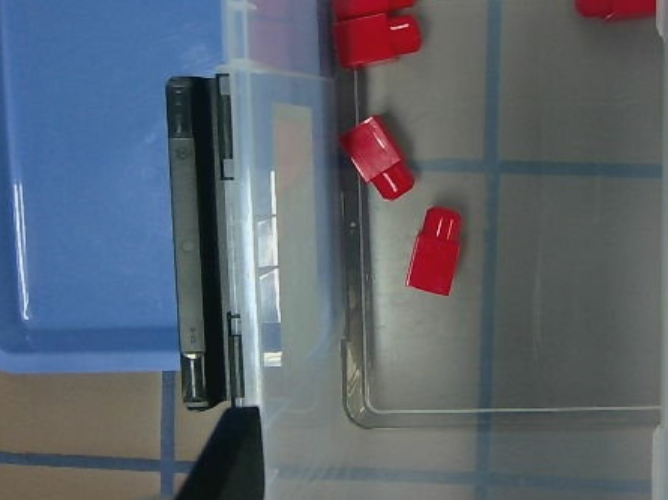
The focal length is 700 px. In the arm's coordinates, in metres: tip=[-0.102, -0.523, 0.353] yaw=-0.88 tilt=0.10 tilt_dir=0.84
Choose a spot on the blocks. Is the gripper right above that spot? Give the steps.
Blocks: at (436, 250)
Where the gripper would land: (446, 247)
Gap right in the image ≈ -0.008 m
Gap up in the image ≈ -0.001 m
Image right, in the arm's axes = (cos(yaw), sin(yaw)) = (cos(-0.88), sin(-0.88)) = (0.637, -0.771)
Image up, in the arm's axes = (-sin(yaw), cos(yaw)) = (0.771, 0.637)
Move = gap right × image right + gap up × image up = -0.008 × (0.637, -0.771) + (-0.001) × (0.771, 0.637) = (-0.006, 0.006) m
New position = tip + move = (-0.102, -0.523) + (-0.006, 0.006) = (-0.108, -0.517) m
Distance to move = √((-0.006)² + 0.006²) = 0.008 m
Lined up (within 0.02 m)? 0.008 < 0.02, so yes
